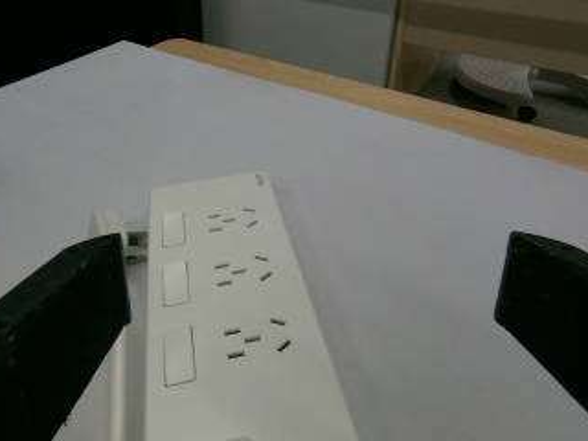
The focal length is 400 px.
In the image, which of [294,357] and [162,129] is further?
[162,129]

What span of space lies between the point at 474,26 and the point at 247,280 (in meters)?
1.31

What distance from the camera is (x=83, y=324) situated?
0.243 feet

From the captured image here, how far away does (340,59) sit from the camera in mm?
1473

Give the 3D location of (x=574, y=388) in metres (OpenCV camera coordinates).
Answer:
(0.053, 0.032, 0.078)

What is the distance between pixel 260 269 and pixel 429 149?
8.34 inches

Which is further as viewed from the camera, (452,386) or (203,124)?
(203,124)

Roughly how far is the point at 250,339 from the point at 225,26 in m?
1.64

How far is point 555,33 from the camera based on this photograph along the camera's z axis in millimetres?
1136

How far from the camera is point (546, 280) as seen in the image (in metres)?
0.08

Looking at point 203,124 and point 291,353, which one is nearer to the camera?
point 291,353

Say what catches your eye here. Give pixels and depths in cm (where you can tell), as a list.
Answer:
- strip (226, 313): 20.1 cm
- plug (109, 225)

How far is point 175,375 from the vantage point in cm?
17.6

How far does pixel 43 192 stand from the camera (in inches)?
12.36

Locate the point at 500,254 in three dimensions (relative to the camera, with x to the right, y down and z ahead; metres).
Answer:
(0.135, 0.022, 0.265)

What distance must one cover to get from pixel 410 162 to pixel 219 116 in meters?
0.19

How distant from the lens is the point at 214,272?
0.724ft

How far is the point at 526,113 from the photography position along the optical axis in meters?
1.58
